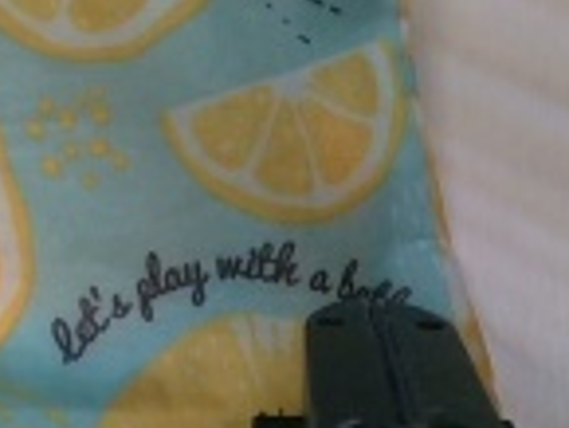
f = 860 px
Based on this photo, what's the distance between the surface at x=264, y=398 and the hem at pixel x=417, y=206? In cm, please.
4.0 centimeters
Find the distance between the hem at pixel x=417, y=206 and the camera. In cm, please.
13.2 centimeters
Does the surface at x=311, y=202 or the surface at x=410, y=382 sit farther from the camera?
The surface at x=311, y=202
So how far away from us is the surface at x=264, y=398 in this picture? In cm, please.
11.2 centimeters
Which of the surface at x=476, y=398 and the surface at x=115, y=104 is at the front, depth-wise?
The surface at x=476, y=398
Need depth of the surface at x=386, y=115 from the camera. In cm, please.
13.7 centimeters
